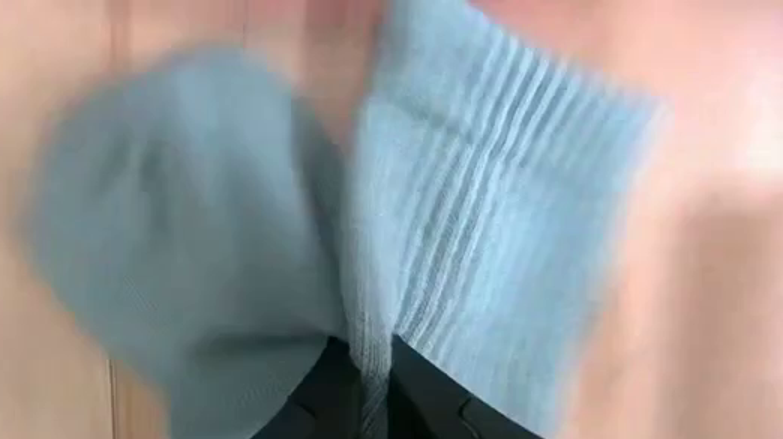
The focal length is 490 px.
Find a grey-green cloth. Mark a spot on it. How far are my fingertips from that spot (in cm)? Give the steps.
Where the fingertips would meet: pixel (371, 354), depth ≈ 10.9 cm
Grey-green cloth: pixel (233, 246), depth ≈ 11.2 cm
Forward = object depth − fingertip depth = 11.2 − 10.9 = 0.3 cm
Right of the fingertips ≈ -3.2 cm
Down from the fingertips ≈ -2.4 cm
Total distance = √(forward² + right² + down²) = √(0.3² + (-3.2)² + (-2.4)²) = 4.0 cm
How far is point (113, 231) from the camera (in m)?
0.121
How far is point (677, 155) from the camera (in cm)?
13.3
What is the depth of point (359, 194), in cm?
10.5
